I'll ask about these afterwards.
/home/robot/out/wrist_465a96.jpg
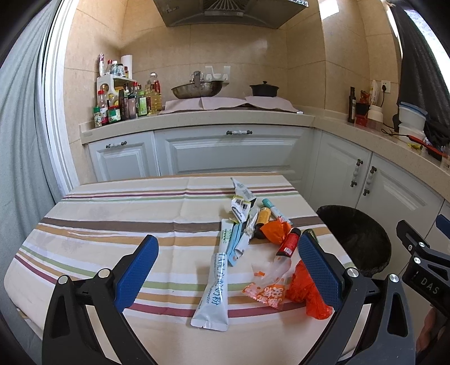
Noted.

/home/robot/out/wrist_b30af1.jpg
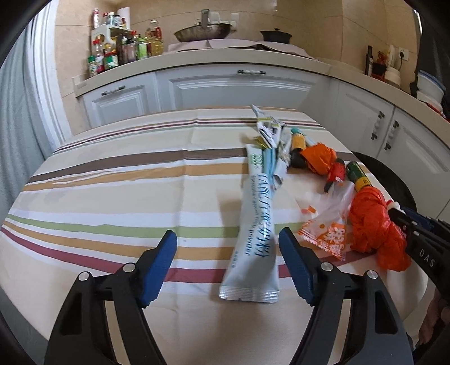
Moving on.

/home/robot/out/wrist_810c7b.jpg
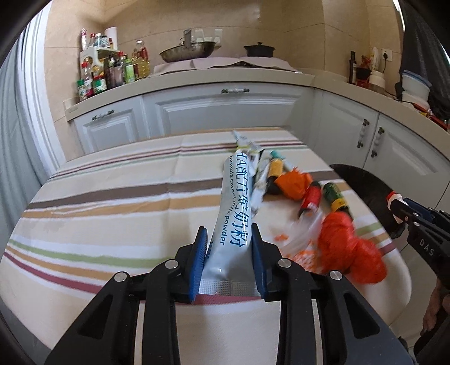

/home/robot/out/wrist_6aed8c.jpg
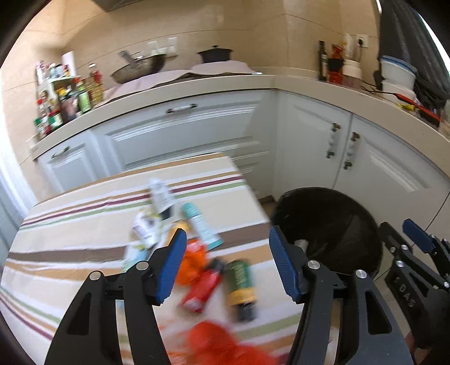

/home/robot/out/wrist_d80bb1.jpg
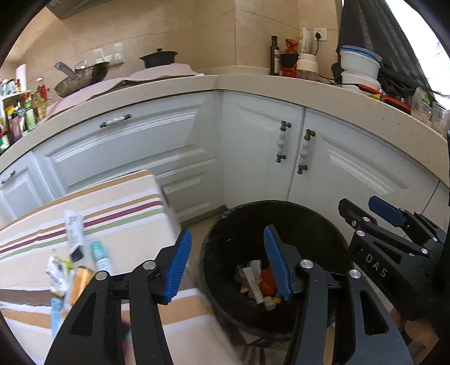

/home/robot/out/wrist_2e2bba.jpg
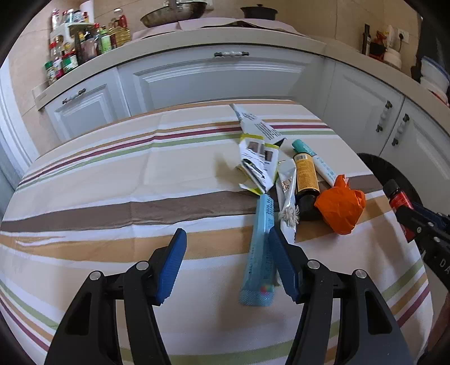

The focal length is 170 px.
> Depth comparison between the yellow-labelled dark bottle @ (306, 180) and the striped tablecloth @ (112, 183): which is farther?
The striped tablecloth is deeper.
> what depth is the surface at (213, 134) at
The camera is 0.229 m from the surface at (213, 134).
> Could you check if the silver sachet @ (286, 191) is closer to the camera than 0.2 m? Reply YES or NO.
YES
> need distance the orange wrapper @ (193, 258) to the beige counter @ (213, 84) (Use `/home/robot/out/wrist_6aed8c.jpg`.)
Somewhere around 0.598 m.
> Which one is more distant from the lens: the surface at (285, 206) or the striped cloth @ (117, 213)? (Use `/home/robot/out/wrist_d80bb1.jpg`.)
My answer is the surface at (285, 206).
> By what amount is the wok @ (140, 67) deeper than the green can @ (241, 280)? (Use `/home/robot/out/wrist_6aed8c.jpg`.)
That's about 0.404 m.
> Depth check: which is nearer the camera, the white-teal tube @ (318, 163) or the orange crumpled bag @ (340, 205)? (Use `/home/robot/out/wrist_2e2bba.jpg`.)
The orange crumpled bag is closest.
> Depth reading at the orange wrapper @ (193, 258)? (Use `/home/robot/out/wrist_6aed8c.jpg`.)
Roughly 0.168 m from the viewpoint.
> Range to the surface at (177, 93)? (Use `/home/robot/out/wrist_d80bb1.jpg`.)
Its depth is about 0.530 m.
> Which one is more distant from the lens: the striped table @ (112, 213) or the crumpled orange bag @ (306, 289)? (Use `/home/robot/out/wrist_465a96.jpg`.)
The striped table is further.
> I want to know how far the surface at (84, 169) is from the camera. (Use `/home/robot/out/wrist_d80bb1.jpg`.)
0.477 m from the camera.
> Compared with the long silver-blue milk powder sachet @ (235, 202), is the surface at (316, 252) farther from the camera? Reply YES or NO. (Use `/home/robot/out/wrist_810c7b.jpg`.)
YES
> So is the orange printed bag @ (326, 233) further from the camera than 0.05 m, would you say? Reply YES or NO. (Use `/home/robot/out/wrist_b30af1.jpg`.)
YES
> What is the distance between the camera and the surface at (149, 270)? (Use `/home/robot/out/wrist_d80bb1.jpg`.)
0.071 m.
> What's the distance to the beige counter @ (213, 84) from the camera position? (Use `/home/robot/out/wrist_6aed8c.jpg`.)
Around 0.552 m.
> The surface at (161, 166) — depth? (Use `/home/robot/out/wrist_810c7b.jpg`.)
About 0.312 m.
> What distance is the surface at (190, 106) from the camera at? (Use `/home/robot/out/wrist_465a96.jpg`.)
It's roughly 0.767 m from the lens.
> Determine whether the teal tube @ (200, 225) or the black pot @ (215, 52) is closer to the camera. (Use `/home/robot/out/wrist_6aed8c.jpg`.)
That's the teal tube.
